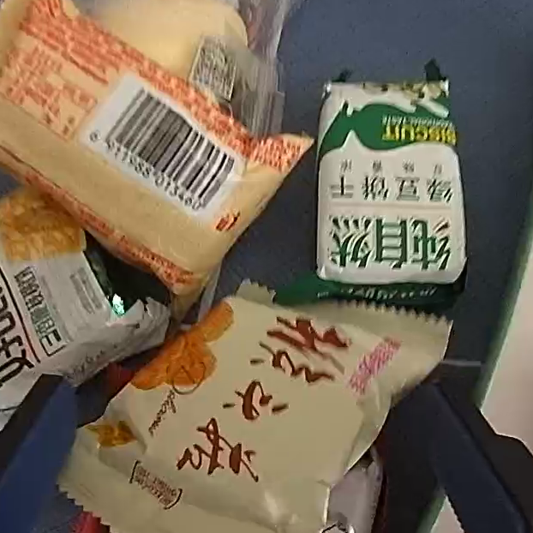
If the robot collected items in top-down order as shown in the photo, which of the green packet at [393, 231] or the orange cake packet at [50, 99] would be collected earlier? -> the orange cake packet
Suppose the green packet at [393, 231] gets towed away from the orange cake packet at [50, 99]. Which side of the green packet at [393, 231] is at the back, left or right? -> left
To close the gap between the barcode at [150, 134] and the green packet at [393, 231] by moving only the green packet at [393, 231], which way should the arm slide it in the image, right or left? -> left
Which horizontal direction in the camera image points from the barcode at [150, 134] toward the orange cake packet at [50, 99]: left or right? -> left
